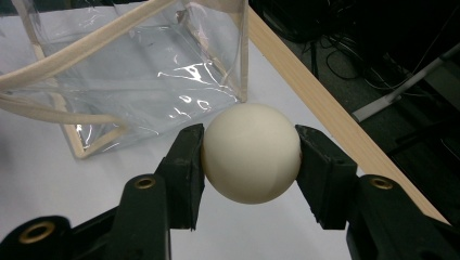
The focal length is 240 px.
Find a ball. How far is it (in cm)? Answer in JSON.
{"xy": [251, 155], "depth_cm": 8.0}
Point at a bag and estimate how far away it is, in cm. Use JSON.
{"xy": [118, 70], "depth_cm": 35.6}
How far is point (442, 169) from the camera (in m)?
1.31
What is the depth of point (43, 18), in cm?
36.4
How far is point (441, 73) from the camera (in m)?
1.20
